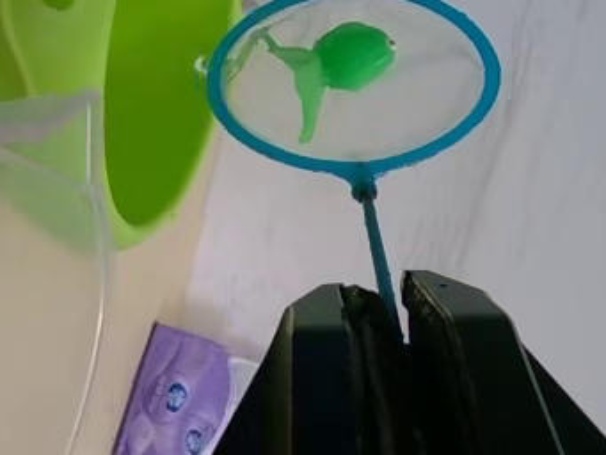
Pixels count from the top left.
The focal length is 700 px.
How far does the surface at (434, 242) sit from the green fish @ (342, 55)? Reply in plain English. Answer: That's roughly 41.0 cm.
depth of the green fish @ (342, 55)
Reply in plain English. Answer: It's roughly 18.7 cm from the lens.
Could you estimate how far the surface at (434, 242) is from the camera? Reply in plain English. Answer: 58.1 cm or so.
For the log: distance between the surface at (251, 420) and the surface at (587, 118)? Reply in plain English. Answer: Somewhere around 55.8 cm.
